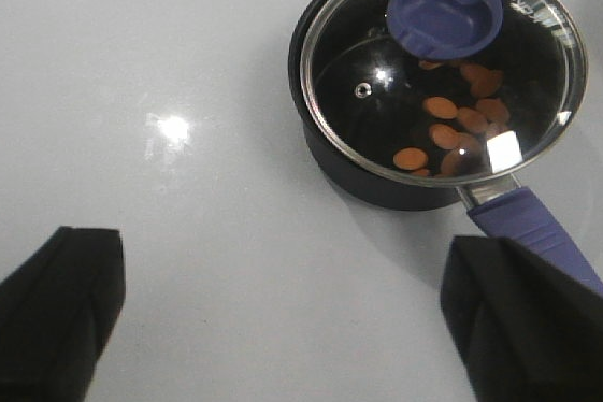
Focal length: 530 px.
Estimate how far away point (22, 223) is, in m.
0.421
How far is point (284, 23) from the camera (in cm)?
47.0
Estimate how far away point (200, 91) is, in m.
0.451
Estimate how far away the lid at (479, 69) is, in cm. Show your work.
Physical span ≈ 17.3 cm
Endpoints: (300, 69), (585, 69)
Span in pixels = 585 - 300 = 285 px
Depth = focal length × physical span / span in pixels = 530 × 17.3 / 285 = 32.2 cm
